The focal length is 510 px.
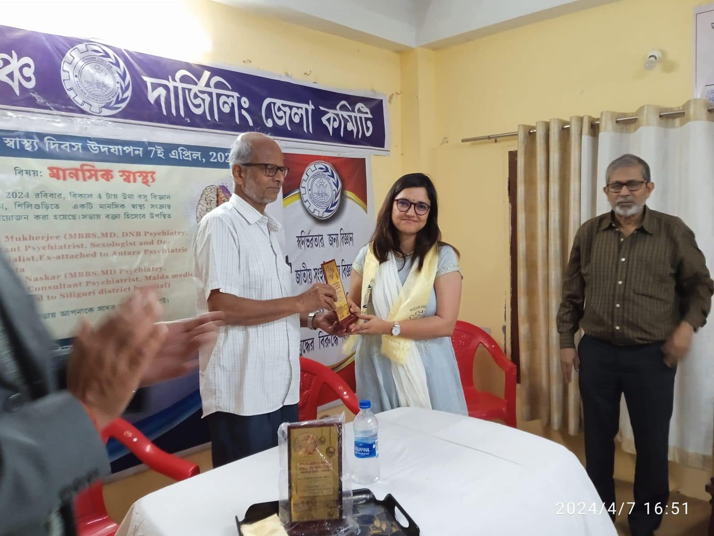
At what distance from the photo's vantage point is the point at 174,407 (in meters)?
2.35

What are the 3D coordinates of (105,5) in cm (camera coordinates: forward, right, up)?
(218, -107, 112)

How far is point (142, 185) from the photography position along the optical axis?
7.36ft

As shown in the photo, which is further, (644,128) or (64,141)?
(644,128)

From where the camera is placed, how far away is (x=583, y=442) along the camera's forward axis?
2932 mm

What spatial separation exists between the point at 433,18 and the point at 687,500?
311 centimetres

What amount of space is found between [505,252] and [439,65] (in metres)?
1.37

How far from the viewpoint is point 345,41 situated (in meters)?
3.18

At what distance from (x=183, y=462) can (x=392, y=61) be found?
2801 mm

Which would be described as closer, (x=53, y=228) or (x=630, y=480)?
(x=53, y=228)

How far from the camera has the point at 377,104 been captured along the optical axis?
11.0 feet

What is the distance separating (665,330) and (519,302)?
0.86m

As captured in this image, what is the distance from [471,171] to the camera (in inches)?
131

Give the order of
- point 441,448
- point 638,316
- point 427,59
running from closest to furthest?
point 441,448 → point 638,316 → point 427,59

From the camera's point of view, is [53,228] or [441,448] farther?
[53,228]

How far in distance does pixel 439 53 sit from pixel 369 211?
1.22 meters

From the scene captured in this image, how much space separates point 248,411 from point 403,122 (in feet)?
7.91

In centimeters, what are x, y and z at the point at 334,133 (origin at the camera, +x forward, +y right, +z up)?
(308, -14, 81)

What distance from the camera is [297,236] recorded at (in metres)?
2.90

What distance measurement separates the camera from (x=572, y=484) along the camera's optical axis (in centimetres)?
139

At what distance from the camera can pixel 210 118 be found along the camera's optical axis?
251 centimetres

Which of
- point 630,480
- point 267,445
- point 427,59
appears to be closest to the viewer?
point 267,445

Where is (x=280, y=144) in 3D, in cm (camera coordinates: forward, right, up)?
(282, -42, 68)
